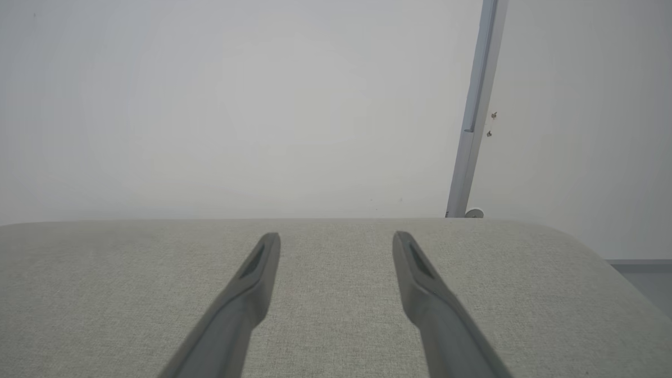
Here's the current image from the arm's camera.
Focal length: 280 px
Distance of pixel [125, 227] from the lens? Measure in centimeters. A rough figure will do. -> About 45 cm
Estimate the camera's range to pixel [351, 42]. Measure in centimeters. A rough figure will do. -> About 47 cm
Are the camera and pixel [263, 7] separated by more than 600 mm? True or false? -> False
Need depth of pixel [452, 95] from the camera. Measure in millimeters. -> About 504 mm
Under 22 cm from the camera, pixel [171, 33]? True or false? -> False
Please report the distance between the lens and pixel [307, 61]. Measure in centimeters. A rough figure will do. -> About 47 cm
